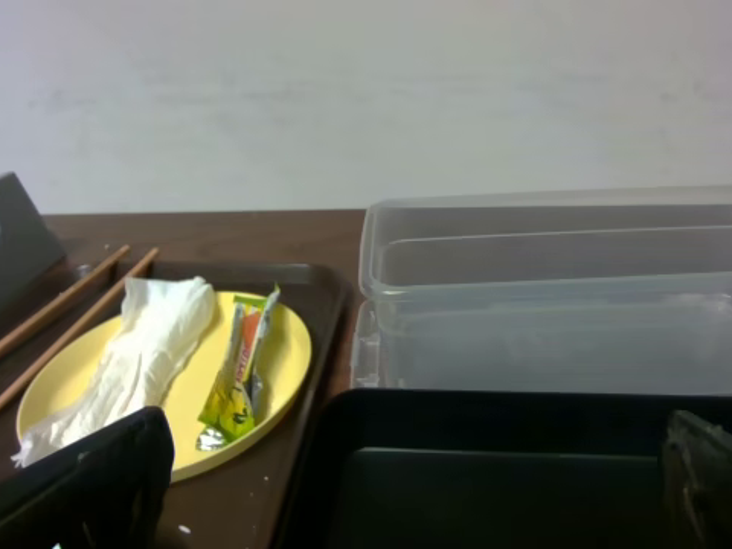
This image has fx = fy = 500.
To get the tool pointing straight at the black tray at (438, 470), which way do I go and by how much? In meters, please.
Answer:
right by 0.016; down by 0.150
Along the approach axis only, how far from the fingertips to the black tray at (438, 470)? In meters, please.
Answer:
0.139
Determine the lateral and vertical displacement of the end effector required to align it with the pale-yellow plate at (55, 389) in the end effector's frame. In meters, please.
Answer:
left by 0.242; down by 0.141
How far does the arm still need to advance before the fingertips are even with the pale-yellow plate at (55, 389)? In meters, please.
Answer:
0.197
